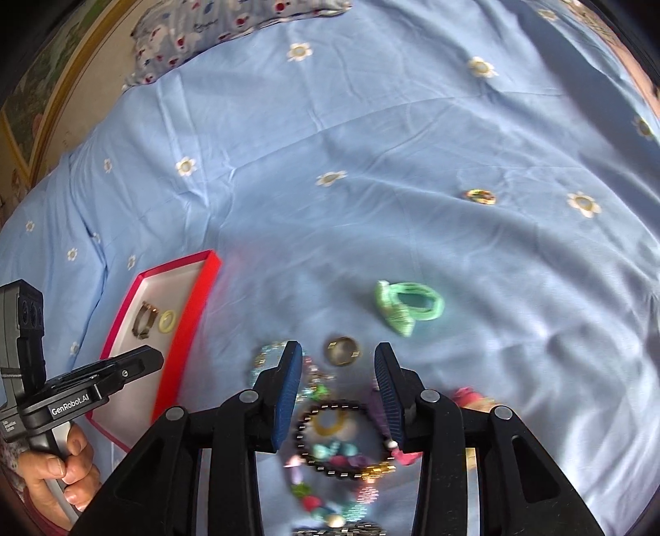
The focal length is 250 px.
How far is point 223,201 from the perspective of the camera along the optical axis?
1.453ft

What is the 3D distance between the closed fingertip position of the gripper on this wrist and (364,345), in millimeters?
58

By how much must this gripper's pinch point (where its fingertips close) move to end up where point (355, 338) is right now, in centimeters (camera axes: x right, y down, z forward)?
(1.4, 0.6, 6.1)

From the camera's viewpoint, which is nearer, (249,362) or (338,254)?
(249,362)

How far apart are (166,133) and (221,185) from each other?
203mm

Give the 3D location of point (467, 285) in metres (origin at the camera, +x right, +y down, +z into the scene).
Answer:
(0.096, 0.002, 0.167)

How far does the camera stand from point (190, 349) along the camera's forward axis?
0.253m

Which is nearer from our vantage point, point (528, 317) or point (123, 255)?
point (528, 317)

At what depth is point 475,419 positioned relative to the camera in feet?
0.218

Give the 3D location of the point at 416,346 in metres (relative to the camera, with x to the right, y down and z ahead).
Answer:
(0.056, 0.044, 0.166)

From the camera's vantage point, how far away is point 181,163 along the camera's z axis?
0.418 metres

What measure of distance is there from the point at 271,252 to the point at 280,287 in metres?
0.052

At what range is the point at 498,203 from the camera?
0.678 feet

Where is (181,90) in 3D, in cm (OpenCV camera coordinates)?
(-33.6, -42.0, 35.4)

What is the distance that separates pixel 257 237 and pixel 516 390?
31.1 cm

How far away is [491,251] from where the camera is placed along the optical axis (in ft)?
0.583

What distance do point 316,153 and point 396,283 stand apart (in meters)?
0.290

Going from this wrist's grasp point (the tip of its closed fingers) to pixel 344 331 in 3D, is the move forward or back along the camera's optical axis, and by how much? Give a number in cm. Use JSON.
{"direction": "forward", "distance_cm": 6.8}

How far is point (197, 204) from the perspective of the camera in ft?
1.494

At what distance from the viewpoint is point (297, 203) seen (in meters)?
0.333

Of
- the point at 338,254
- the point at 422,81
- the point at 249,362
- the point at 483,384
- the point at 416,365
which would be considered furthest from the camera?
the point at 422,81

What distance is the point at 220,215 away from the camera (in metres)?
0.432

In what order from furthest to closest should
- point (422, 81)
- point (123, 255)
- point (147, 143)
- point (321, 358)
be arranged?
1. point (123, 255)
2. point (147, 143)
3. point (422, 81)
4. point (321, 358)

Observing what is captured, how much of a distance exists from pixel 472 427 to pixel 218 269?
342 millimetres

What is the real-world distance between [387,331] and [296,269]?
12.1 centimetres

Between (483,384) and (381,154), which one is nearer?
(483,384)

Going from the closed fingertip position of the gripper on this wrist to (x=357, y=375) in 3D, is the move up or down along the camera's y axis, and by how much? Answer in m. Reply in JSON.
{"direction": "down", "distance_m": 0.029}
